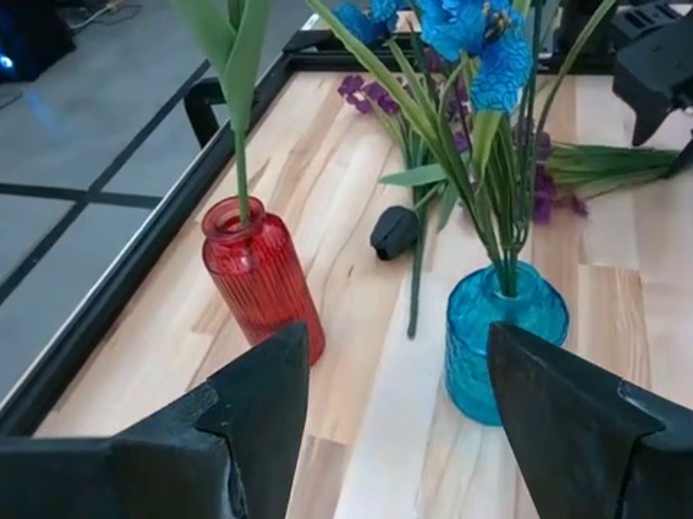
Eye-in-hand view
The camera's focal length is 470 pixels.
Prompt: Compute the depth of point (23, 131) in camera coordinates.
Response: 255.7 centimeters.

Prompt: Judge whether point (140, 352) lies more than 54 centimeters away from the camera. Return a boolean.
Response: False

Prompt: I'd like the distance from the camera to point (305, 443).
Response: 30.1 centimeters.

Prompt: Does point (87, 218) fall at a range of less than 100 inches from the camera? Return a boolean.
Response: True

